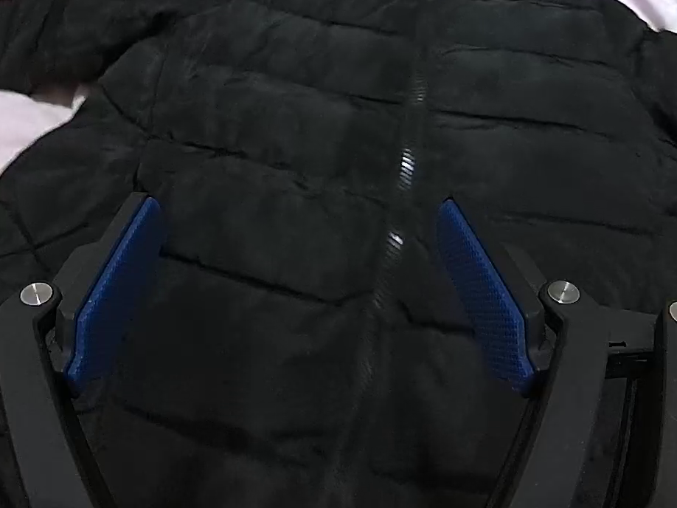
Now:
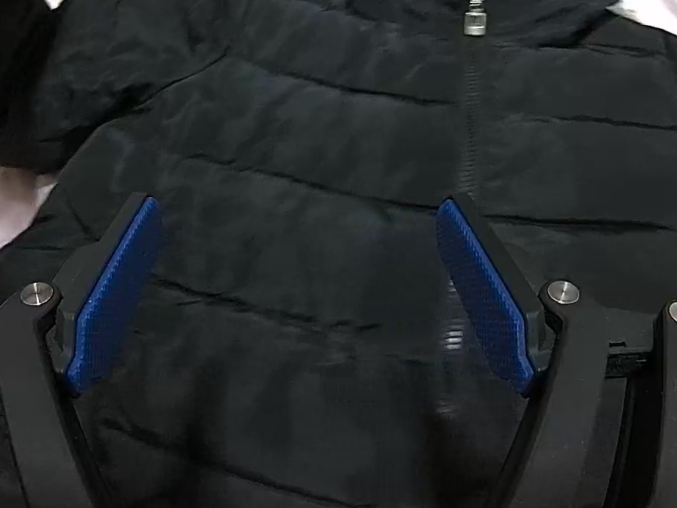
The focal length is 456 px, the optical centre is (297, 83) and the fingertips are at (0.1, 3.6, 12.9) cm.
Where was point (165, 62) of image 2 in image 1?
out of view
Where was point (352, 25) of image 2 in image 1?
out of view
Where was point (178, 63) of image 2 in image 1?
[198, 0]
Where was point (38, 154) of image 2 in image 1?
[80, 67]
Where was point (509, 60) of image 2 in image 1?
[459, 7]
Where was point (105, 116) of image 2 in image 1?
[140, 35]
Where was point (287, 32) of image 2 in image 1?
out of view
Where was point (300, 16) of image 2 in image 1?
out of view
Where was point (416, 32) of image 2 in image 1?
out of view
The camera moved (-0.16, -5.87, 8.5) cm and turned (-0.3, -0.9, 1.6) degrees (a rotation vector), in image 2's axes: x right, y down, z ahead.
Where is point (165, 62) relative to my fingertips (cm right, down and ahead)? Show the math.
In image 1: out of view, so can't triangulate
Depth ≈ 29.6 cm
Right of the camera ≈ -8.8 cm
Down from the camera ≈ -1.4 cm
From the fingertips = (right, down, depth) − fingertips = (-8.8, -1.4, 29.6) − (0.1, 3.6, 12.9) = (-8.9, -5.0, 16.7) cm
Is that point where the fingertips would close? no
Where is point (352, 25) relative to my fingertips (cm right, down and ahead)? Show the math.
In image 1: out of view, so can't triangulate
Depth ≈ 33.0 cm
Right of the camera = (x − centre x) × depth ÷ focal length = (352 − 297) × 33.0 ÷ 456 = 4.0 cm
Down from the camera = (y − centre y) × depth ÷ focal length = (25 − 83) × 33.0 ÷ 456 = -4.2 cm
From the fingertips = (right, down, depth) − fingertips = (4.0, -4.2, 33.0) − (0.1, 3.6, 12.9) = (3.9, -7.8, 20.1) cm
Is that point where the fingertips would close? no
